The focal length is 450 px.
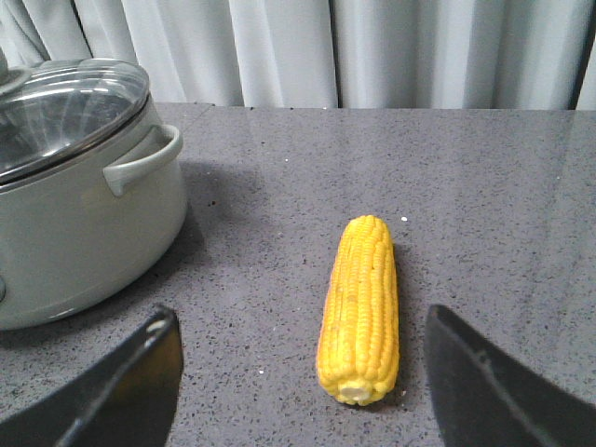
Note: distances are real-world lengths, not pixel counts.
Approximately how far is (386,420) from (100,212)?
0.801 ft

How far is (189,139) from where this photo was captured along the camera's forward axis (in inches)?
24.93

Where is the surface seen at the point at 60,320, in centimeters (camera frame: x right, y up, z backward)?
(-20.0, -8.9, -38.1)

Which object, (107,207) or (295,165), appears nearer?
(107,207)

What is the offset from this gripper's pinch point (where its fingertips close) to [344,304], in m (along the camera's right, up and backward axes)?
(0.027, -0.027, -0.182)

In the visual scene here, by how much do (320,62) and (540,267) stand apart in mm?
414

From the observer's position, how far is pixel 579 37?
53.7cm

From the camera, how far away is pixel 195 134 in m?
0.644

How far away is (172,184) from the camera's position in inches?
16.08

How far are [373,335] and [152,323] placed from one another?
7.77 inches

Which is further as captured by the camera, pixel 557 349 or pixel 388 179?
pixel 388 179

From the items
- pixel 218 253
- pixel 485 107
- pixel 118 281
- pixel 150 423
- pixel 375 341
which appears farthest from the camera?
pixel 485 107

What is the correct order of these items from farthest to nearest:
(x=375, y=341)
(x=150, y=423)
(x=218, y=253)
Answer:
(x=218, y=253) > (x=375, y=341) > (x=150, y=423)

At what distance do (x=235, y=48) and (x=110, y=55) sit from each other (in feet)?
0.749

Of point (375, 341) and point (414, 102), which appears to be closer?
point (375, 341)

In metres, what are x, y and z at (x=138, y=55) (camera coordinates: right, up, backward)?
(-0.263, 0.254, -0.738)

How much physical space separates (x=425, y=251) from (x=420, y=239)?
1.6 cm

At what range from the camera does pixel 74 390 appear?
0.080 metres

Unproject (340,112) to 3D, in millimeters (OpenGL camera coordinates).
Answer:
(55, 144, -646)

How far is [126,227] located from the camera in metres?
0.360

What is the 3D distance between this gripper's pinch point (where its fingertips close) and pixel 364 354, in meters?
0.164

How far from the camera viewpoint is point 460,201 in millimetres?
446

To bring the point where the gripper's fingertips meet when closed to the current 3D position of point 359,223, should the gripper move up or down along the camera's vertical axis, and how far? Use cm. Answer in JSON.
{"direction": "up", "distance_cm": 2.4}

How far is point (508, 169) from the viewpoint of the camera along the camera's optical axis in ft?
1.569

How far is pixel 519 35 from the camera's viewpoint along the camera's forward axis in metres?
0.581

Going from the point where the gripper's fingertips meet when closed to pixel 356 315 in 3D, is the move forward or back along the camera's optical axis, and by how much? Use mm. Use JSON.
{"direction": "forward", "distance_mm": 172}

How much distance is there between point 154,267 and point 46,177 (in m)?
0.142
